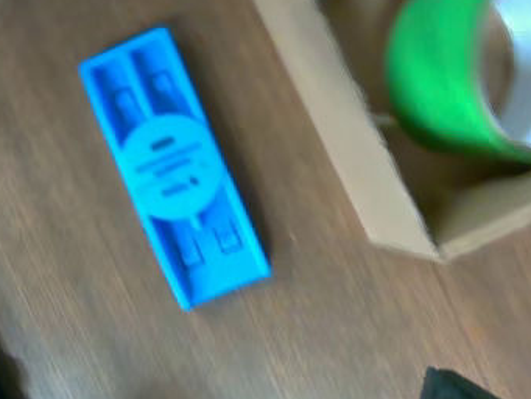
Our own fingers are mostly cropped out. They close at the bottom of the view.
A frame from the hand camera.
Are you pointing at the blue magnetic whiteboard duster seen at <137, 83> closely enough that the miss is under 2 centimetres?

Nope

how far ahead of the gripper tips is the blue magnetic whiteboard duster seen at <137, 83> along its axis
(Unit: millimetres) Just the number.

207

